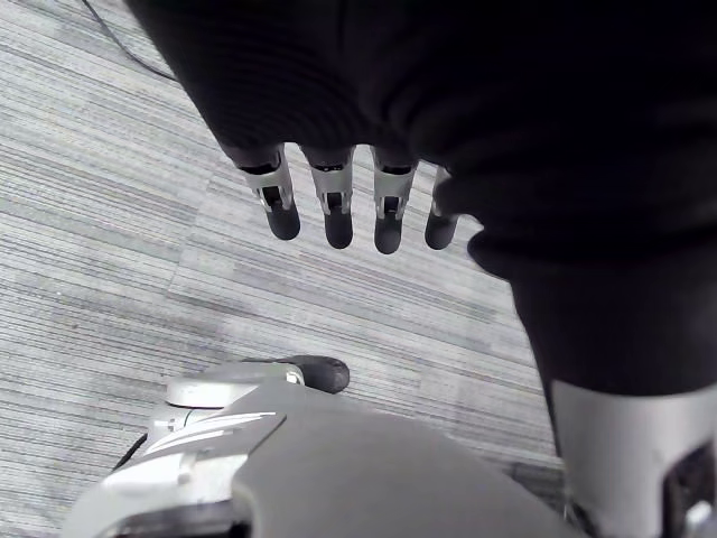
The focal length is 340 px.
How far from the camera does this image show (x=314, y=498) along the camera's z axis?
2.53 inches

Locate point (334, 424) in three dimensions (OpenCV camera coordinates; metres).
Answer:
(-0.012, 0.042, 0.102)

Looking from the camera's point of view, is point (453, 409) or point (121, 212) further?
point (453, 409)

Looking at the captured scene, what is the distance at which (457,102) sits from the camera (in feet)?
0.215

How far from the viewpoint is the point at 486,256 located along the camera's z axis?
77mm

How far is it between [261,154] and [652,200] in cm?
11.5

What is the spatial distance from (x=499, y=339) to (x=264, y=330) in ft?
1.506

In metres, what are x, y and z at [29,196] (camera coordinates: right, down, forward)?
(-0.506, -0.130, 0.482)

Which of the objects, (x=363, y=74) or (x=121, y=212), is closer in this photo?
(x=363, y=74)

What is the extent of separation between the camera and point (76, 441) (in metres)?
0.462

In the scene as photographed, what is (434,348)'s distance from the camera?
25.19 inches

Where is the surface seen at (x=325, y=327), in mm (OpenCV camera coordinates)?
(-83, 75, 579)

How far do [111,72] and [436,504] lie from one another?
2.504 ft

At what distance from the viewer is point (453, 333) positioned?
0.659m

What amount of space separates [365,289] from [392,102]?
1.776 ft

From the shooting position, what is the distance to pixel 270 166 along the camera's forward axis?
13.5 cm

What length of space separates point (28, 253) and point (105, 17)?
16.67 inches

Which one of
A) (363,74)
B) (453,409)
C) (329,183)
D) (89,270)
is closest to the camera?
(363,74)

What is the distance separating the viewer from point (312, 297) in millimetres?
582

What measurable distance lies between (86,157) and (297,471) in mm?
661

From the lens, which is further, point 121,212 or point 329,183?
point 121,212

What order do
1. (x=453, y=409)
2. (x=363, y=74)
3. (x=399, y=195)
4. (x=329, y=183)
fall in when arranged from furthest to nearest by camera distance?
(x=453, y=409)
(x=399, y=195)
(x=329, y=183)
(x=363, y=74)

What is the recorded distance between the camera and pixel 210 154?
0.574 meters
